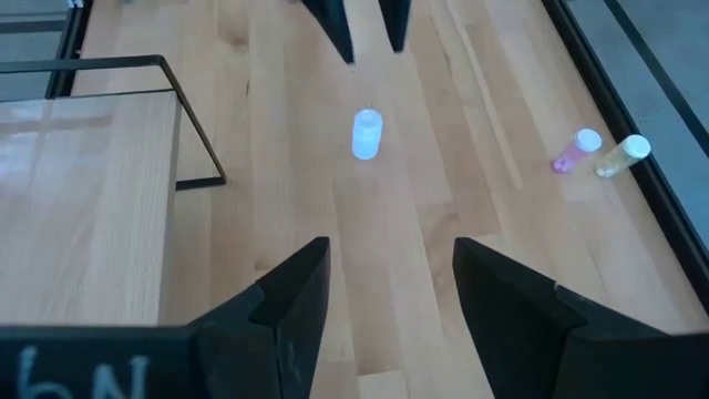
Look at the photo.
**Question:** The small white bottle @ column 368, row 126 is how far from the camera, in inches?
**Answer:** 15.6 in.

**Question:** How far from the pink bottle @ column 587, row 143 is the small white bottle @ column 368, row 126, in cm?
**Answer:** 24.8 cm.

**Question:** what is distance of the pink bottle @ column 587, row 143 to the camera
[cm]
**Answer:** 39.8 cm.

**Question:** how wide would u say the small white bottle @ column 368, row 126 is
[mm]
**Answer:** 33 mm.

